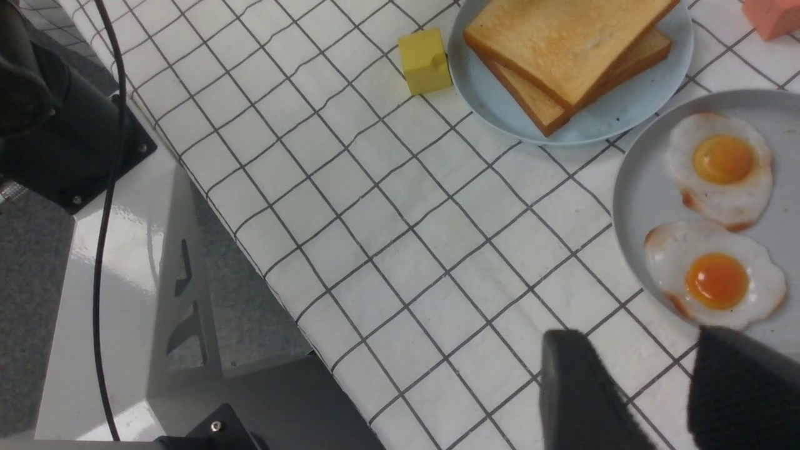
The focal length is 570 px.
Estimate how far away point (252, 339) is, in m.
1.21
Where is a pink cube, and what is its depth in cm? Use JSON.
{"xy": [767, 22], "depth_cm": 42.4}
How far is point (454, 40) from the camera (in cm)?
47.8
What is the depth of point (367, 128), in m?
0.48
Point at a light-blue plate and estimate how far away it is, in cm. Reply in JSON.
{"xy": [637, 99], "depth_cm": 44.0}
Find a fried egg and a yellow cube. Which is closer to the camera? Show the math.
Fried egg: at (715, 274), depth: about 37.7 cm
Yellow cube: at (423, 57), depth: about 45.5 cm
Depths: 37.7 < 45.5
Closer: fried egg
